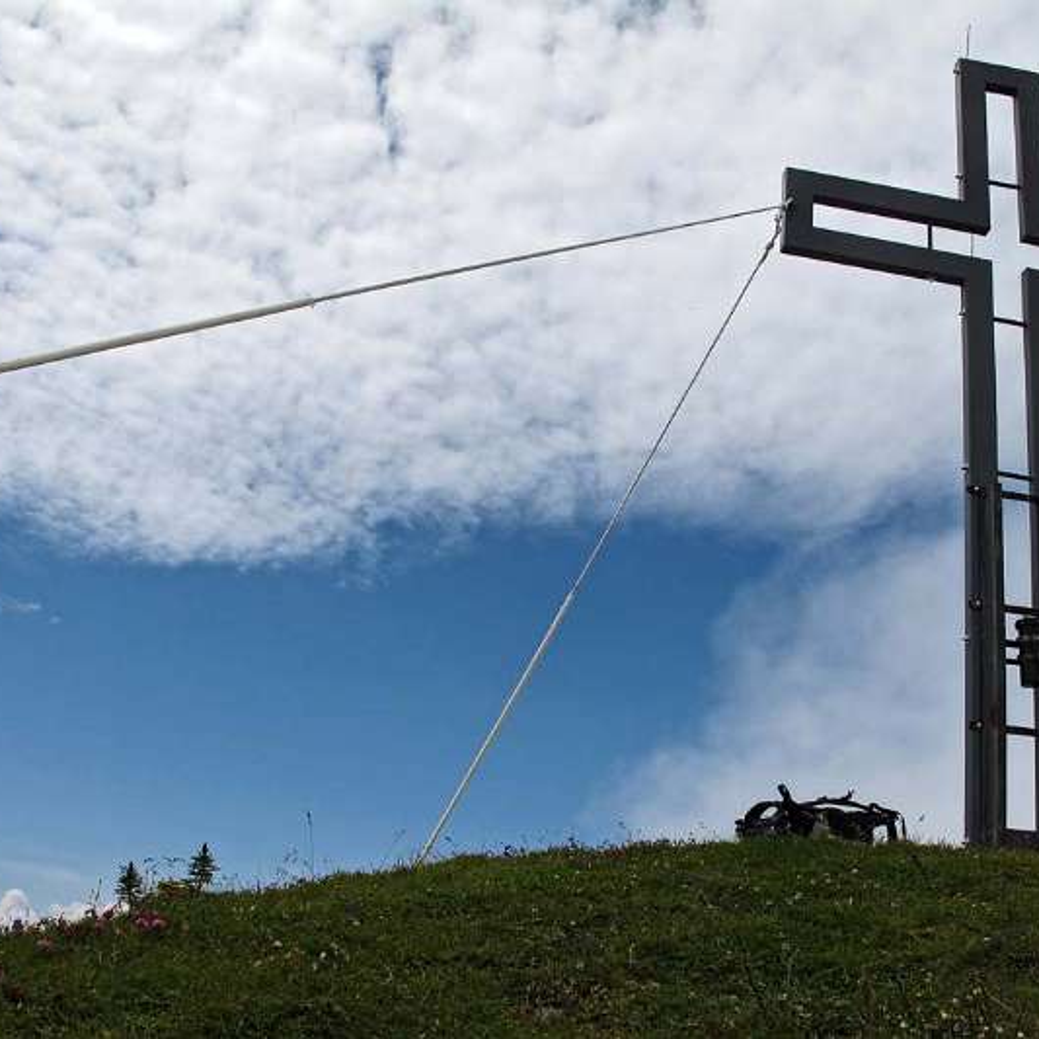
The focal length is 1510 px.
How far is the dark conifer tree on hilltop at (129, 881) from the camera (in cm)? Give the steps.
Edge pixels: (130, 861), (130, 906)
Actual size ≈ 37.8 cm
Size in pixels = 906 − 861 = 45 px
Distance from the camera = focal length × actual size / size in pixels = 1510 × 37.8 / 45 = 1268.4 cm
